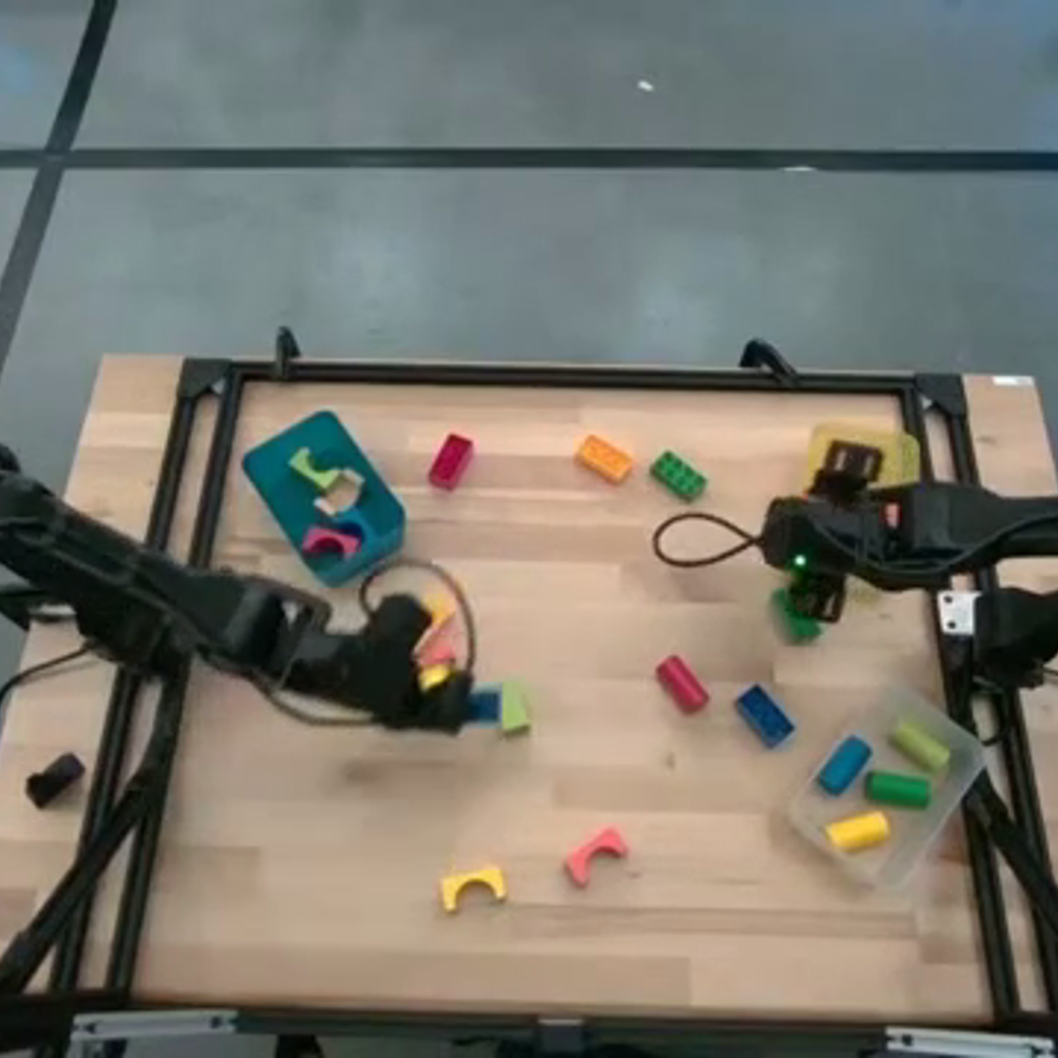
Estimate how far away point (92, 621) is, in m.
0.885
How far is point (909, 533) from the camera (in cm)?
75.7
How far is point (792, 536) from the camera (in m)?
0.799
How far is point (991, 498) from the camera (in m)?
0.745
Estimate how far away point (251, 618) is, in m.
0.730
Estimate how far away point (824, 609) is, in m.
0.932
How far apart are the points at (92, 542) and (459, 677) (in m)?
0.303
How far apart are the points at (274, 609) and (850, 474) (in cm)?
54.6
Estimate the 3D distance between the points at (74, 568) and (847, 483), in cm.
68.5
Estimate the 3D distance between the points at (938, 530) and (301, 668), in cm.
51.7
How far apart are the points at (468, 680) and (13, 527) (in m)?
0.362
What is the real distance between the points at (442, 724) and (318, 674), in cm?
11.5
